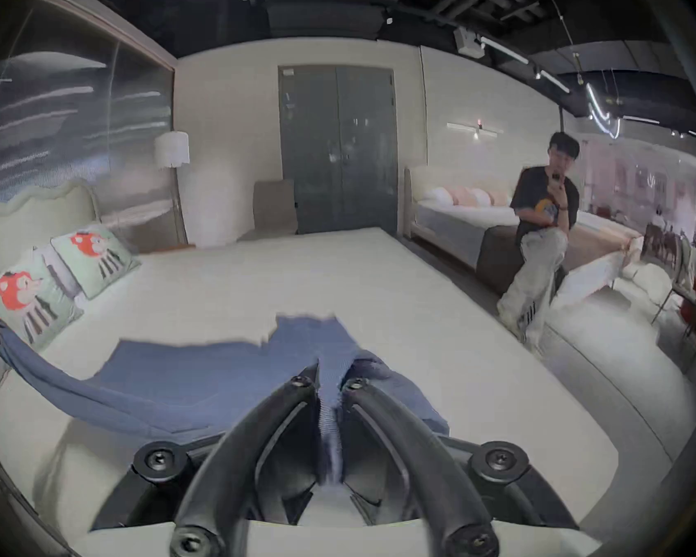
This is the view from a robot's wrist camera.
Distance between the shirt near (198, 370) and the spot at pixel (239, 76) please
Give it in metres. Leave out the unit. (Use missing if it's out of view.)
3.13

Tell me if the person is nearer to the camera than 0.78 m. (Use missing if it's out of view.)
no

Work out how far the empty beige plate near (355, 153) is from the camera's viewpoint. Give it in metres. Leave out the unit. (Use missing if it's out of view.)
missing

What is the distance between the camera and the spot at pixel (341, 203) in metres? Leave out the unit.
2.79

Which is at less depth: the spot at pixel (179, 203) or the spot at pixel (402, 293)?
spot at pixel (402, 293)

